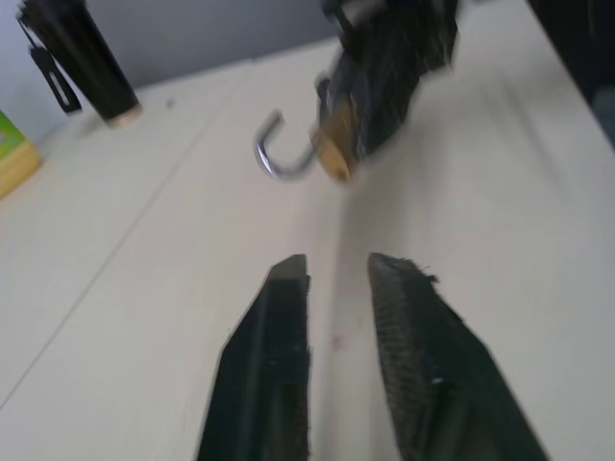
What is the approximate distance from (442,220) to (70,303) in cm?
29.9

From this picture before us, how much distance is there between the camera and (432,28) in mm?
159

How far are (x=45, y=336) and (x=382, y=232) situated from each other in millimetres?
268

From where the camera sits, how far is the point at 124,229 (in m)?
0.374

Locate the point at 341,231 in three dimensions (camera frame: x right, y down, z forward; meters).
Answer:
(0.024, -0.003, 0.268)

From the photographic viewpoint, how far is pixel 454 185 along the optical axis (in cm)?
26.9

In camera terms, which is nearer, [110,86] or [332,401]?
[332,401]

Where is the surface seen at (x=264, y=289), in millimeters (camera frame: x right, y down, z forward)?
(-9, 11, 81)

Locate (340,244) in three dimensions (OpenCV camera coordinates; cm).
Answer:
(2.3, 0.6, 26.0)

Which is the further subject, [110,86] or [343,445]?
[110,86]

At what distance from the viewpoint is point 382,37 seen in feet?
0.485

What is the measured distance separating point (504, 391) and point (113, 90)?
0.687 metres

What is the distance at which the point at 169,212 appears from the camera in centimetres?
36.8

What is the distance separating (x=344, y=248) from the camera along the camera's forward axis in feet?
0.842

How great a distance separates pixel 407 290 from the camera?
0.250ft

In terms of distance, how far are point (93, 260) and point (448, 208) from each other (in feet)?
1.018

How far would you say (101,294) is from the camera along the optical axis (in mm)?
308

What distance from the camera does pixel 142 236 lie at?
13.84 inches

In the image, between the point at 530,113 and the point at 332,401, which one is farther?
the point at 530,113

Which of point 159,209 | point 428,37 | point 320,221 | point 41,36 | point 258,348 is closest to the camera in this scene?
point 258,348

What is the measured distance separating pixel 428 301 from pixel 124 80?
0.686 meters

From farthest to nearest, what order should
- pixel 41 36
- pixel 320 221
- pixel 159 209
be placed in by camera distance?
1. pixel 41 36
2. pixel 159 209
3. pixel 320 221

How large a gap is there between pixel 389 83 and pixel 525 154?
0.600ft
